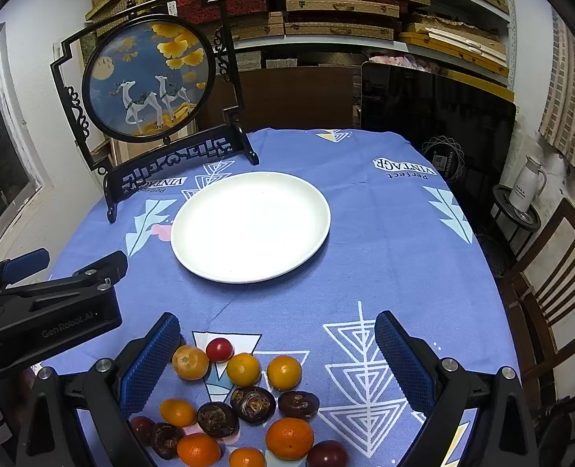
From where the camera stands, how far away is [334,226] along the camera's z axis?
395mm

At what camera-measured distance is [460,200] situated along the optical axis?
120.9 centimetres

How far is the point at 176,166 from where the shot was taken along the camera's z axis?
1.800 feet

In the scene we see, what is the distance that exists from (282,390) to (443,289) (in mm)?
254

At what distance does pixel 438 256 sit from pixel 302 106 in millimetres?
1047

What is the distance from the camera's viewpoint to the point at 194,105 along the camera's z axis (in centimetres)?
46.9

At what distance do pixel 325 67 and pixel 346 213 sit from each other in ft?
3.14

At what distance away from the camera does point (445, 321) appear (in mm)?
255

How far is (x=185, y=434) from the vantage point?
17.6 cm

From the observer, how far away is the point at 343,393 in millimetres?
215

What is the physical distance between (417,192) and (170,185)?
21.88 inches

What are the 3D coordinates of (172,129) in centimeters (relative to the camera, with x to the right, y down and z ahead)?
(-26.2, -24.4, 47.7)

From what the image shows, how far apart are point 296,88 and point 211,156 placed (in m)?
0.75

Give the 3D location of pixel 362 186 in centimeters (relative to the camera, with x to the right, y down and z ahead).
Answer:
(14.8, -9.4, 46.0)

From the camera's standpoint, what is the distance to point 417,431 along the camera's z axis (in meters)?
0.17

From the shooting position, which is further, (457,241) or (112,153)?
(112,153)

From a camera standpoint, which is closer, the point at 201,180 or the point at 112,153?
the point at 201,180

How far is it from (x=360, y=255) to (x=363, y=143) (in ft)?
1.28

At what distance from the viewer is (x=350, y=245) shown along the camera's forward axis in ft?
1.19

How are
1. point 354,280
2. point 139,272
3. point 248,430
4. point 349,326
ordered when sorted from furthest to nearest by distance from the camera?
point 139,272, point 354,280, point 349,326, point 248,430

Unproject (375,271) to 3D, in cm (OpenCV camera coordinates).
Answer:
(12.5, 5.2, 32.5)

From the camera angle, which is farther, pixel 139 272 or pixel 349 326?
pixel 139 272

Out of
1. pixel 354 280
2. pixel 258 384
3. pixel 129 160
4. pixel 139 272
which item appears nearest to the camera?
pixel 258 384
